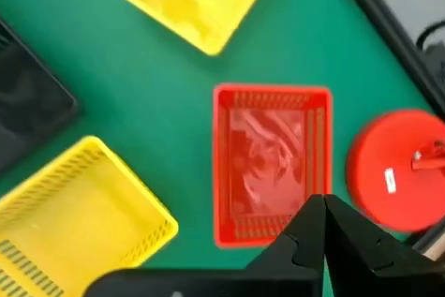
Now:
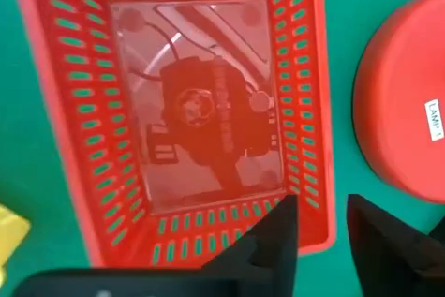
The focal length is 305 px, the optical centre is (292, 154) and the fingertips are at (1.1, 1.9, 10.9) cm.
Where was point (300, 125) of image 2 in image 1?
[316, 176]
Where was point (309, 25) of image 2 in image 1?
[324, 125]
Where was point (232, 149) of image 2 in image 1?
[278, 188]
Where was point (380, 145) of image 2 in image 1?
[359, 192]
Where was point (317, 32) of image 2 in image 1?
[327, 128]
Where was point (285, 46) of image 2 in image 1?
[311, 134]
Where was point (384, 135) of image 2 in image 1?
[361, 187]
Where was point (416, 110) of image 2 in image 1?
[379, 175]
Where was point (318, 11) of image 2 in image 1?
[329, 119]
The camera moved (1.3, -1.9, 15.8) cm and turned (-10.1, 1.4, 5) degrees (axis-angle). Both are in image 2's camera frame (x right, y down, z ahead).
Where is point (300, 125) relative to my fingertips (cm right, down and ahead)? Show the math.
In image 1: (316, 176)
Lens distortion: small
Corrected for the turn = (316, 176) rotated by (10.1, -1.4, -5) degrees = (308, 120)
Parallax in x = 308 − 300 = 8 px, too small to triangulate
Depth by eye ≈ 16.5 cm
Right of the camera = (x − centre x) × depth ÷ focal length = (300 − 292) × 16.5 ÷ 305 = 0.4 cm
Down from the camera = (y − centre y) × depth ÷ focal length = (125 − 154) × 16.5 ÷ 305 = -1.6 cm
Offset = (right, down, depth) − fingertips = (0.4, -1.6, 16.5) − (1.1, 1.9, 10.9) = (-0.7, -3.5, 5.6) cm
Between the fingers? no
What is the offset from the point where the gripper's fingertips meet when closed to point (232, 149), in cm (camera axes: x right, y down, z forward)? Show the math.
In image 1: (278, 188)
Lens distortion: small
Corrected for the turn = (278, 188) rotated by (10.1, -1.4, -5) degrees = (271, 136)
Parallax in x = 271 − 232 = 39 px
Pixels from centre = 271 − 292 = -21 px
Depth = (focal length × move right − pixels from centre × move ahead) ÷ parallax = (305 × 1.3 − (-21) × 15.8) ÷ 39 = (396.5 − (-331.8)) ÷ 39 = 728.3 ÷ 39 = 18.7 cm
Right of the camera = (x − centre x) × depth ÷ focal length = (232 − 292) × 18.7 ÷ 305 = -3.7 cm
Down from the camera = (y − centre y) × depth ÷ focal length = (149 − 154) × 18.7 ÷ 305 = -0.3 cm
Offset = (right, down, depth) − fingertips = (-3.7, -0.3, 18.7) − (1.1, 1.9, 10.9) = (-4.8, -2.2, 7.8) cm
Between the fingers? no
